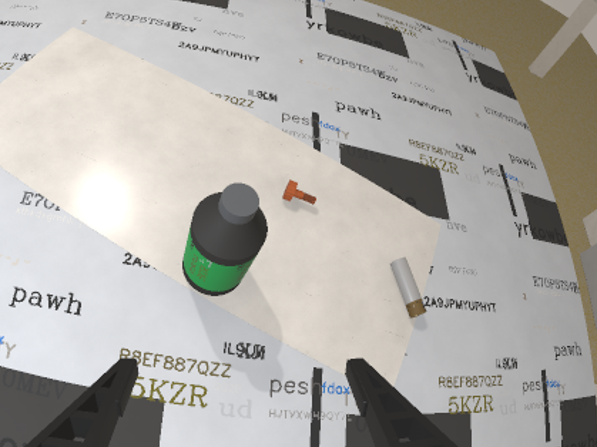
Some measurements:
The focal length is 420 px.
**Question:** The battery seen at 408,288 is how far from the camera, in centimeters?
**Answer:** 48.1 centimeters

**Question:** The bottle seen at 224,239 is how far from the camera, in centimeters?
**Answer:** 33.3 centimeters

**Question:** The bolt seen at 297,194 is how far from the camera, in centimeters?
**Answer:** 49.5 centimeters

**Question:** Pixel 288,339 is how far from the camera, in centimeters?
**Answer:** 42.5 centimeters

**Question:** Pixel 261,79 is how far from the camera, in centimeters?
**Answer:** 59.4 centimeters

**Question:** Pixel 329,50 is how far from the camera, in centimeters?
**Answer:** 68.2 centimeters

